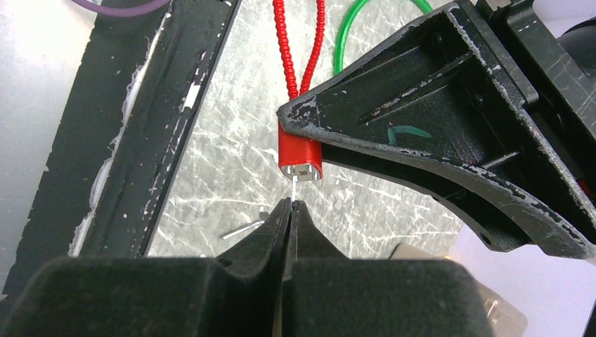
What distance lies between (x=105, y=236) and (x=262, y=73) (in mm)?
279

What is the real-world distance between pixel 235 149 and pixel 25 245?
9.73 inches

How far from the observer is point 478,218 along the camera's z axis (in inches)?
5.87

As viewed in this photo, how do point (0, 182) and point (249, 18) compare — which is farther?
point (249, 18)

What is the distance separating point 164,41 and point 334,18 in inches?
9.52

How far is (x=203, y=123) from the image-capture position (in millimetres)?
387

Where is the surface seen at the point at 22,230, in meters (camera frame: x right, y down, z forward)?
(-0.292, 0.066, 0.313)

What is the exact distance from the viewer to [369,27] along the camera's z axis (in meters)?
0.484

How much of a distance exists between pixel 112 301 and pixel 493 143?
0.421 ft

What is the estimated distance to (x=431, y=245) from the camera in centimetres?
72.8

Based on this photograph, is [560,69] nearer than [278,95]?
Yes

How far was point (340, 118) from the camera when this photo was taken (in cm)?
13.3

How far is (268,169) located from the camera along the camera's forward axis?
45.2cm

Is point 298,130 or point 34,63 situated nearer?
point 298,130

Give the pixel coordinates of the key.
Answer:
[293, 188]

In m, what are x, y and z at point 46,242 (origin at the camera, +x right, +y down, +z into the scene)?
(-0.277, 0.082, 0.326)

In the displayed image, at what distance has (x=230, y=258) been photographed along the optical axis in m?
0.078

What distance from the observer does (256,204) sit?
455 millimetres
